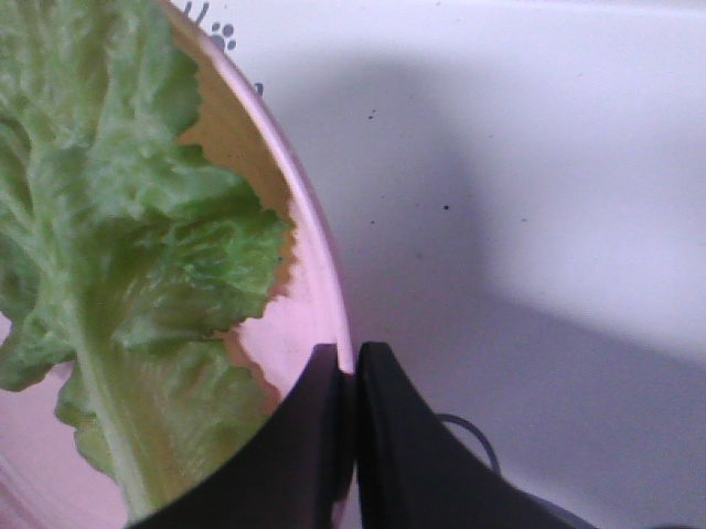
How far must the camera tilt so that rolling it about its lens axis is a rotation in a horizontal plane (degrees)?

29°

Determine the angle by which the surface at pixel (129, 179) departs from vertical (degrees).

67°

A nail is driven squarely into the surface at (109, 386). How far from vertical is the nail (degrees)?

26°

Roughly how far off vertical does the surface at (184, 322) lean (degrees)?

42°

